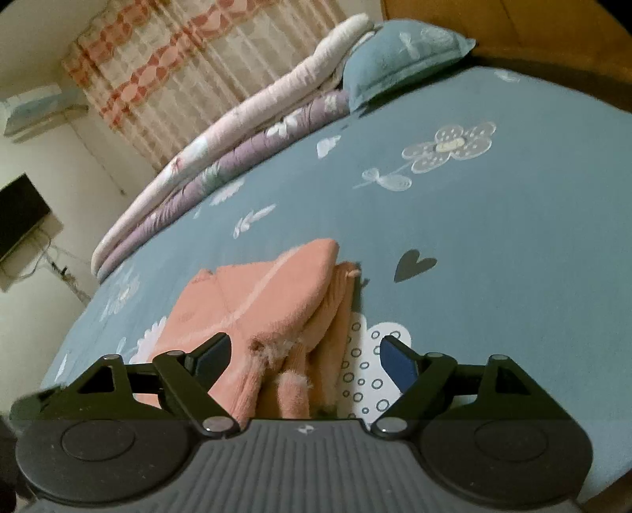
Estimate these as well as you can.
The distance from the camera to the curtain located at (177, 79) comes out to 195 centimeters.
The distance separating the curtain located at (177, 79) and the blue pillow located at (399, 51) is roughly 218 centimeters.
The camera sees the blue pillow located at (399, 51) at a depth of 60 centimeters.
Of the surface at (482, 239) and the surface at (130, 119), the camera is farther from the surface at (130, 119).
Along the optical axis, the surface at (85, 267) is offset behind the surface at (387, 211) by 144 centimeters.
The distance from the surface at (387, 211) to the surface at (482, 239) is 14 centimeters.
